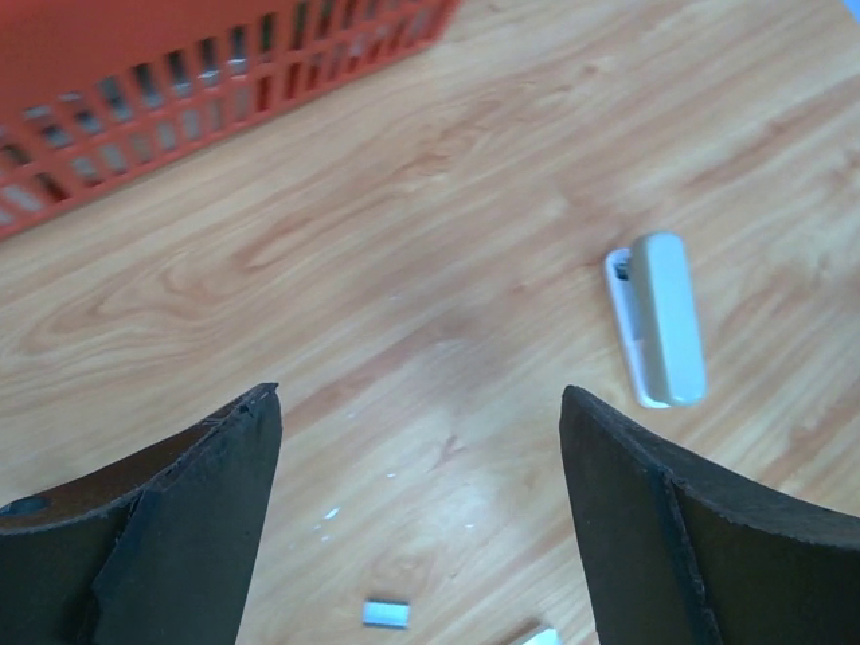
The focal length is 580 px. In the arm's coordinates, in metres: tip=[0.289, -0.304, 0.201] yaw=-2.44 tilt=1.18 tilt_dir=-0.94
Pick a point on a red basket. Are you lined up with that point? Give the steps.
Red basket: pixel (23, 101)
Where the gripper would land if lowered straight down: (357, 449)
Offset right in the image: about -0.143 m
Offset up in the image: about 0.117 m
Image right, in the arm's axes = (cos(yaw), sin(yaw)) = (cos(-2.44), sin(-2.44)) = (-0.764, -0.645)
Image up, in the arm's axes = (-sin(yaw), cos(yaw)) = (0.645, -0.764)
Move = offset right * image right + offset up * image up = -0.143 * (-0.764, -0.645) + 0.117 * (0.645, -0.764) = (0.185, 0.003) m
Target = tip + move = (0.289, -0.304) + (0.185, 0.003) = (0.474, -0.301) m
Length of the move = sqrt(0.185^2 + 0.003^2) = 0.185 m
Lined up (within 0.02 m)? 0.185 >= 0.02, so no
